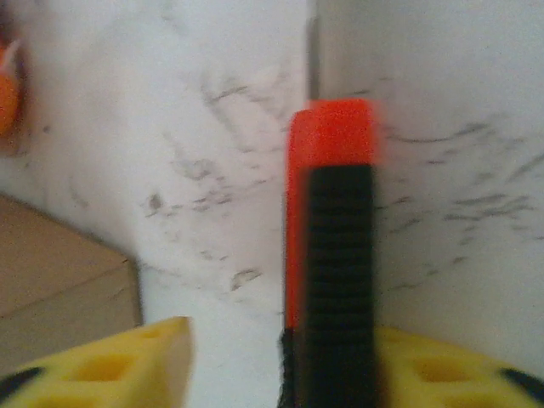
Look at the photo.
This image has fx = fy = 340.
(1) How much approach distance remains between the fingertips and the brown cardboard box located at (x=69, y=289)? Measure in centimeters. Just the number.
Solution: 2.5
(2) Determine whether the brown cardboard box is positioned to the right of the gripper in the frame.
Solution: No.
